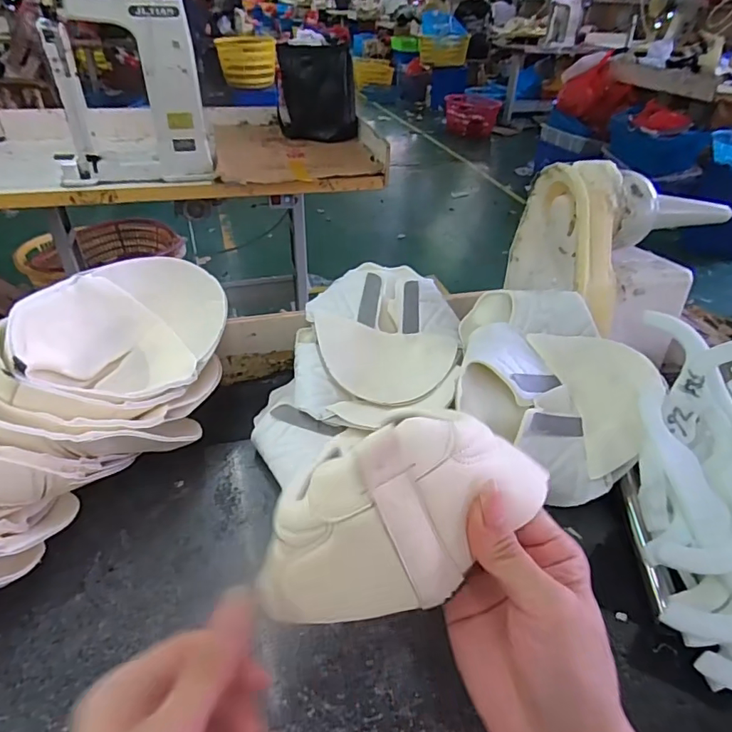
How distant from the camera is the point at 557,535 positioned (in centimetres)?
24.2

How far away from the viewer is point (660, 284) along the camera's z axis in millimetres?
578

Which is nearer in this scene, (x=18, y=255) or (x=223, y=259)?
(x=18, y=255)

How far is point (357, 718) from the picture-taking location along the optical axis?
0.33m

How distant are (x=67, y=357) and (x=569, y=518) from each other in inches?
19.89

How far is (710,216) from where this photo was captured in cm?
64.3

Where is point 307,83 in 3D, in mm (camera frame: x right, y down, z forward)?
(-177, -862, 1533)

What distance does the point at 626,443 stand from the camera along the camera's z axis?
1.522ft

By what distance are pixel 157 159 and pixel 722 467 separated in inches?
54.74

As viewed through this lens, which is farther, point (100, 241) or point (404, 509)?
point (100, 241)

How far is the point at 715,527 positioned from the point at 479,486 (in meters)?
0.28

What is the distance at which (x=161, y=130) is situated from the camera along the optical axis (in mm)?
1268

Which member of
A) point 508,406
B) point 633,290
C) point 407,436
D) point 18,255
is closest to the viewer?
point 407,436

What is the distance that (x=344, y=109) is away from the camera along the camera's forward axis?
157.2 cm

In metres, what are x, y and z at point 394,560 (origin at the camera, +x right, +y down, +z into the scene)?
(0.012, 0.085, 0.219)

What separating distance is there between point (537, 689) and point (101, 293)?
498 mm

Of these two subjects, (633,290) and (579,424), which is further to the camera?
(633,290)

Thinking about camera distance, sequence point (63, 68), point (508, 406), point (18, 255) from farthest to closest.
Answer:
1. point (18, 255)
2. point (63, 68)
3. point (508, 406)

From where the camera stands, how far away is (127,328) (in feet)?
1.75

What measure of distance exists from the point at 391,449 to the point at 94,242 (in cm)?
235.3

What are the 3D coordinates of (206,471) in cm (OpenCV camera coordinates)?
(-15.6, 10.3, 49.1)

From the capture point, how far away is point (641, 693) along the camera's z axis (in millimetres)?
356
